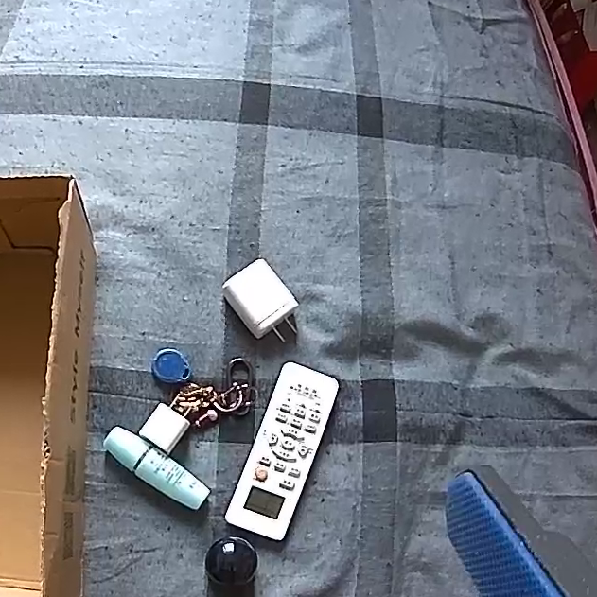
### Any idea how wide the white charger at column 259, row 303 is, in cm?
Maybe 4.7 centimetres.

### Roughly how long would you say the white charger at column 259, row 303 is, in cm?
My estimate is 6.9 centimetres.

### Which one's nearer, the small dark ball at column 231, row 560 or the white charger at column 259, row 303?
The nearer one is the small dark ball.

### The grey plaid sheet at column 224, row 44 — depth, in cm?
It's roughly 57.6 centimetres from the lens.

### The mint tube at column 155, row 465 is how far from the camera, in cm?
Close to 41.8 centimetres.

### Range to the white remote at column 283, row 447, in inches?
Approximately 17.0 inches.

